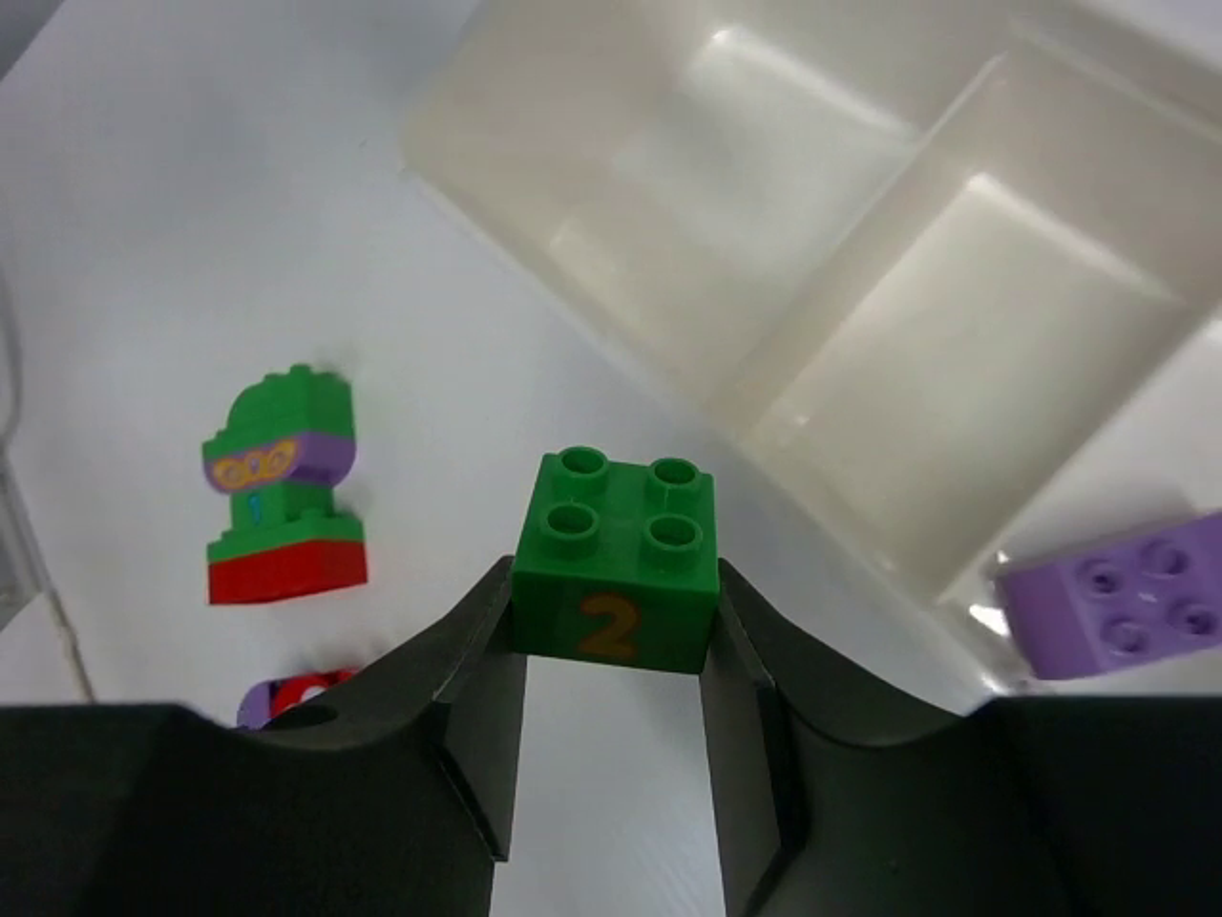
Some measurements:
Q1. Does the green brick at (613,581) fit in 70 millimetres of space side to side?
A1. yes

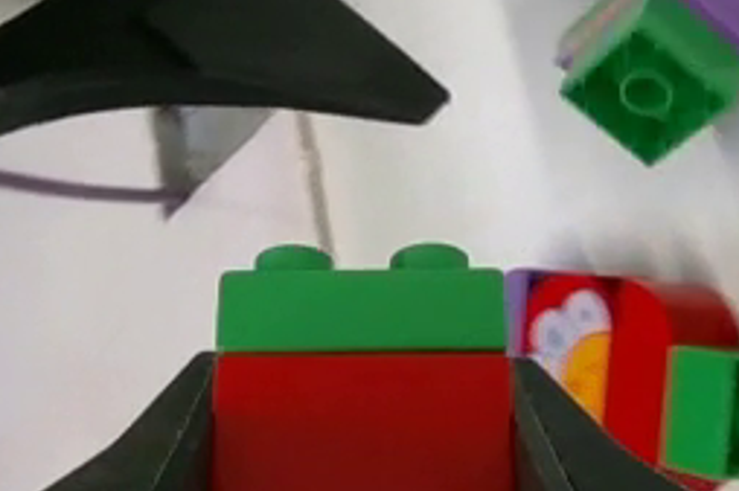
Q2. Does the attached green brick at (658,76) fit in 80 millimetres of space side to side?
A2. yes

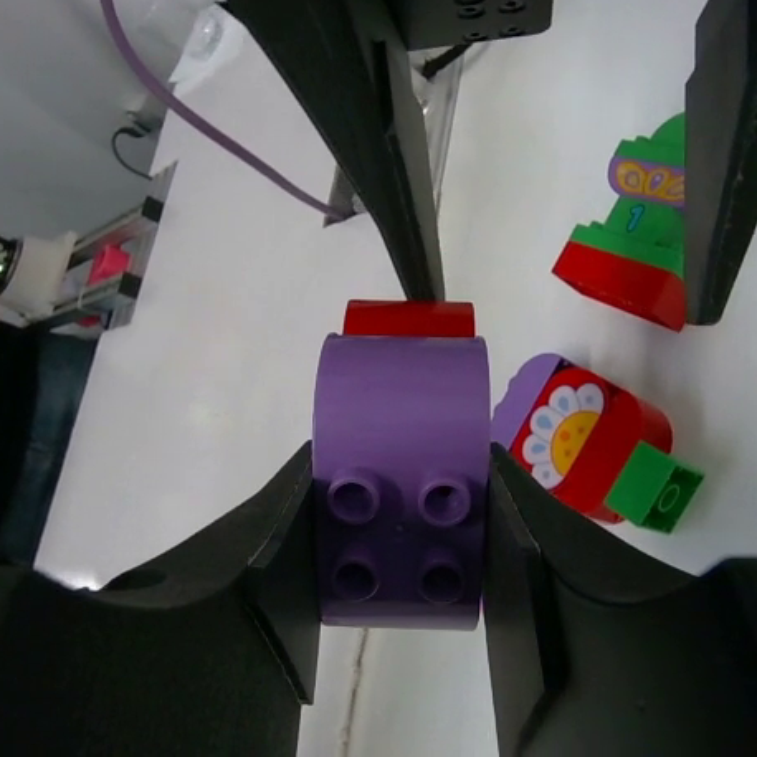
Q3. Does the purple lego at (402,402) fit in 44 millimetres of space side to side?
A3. yes

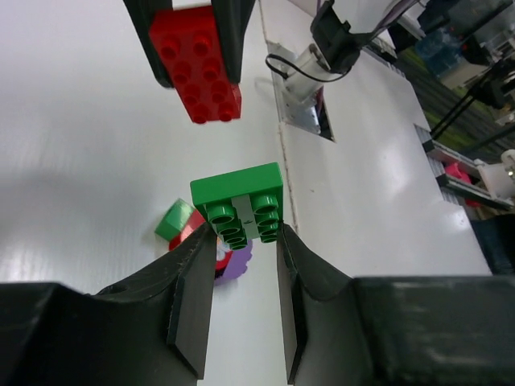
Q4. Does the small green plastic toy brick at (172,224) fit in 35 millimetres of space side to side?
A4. yes

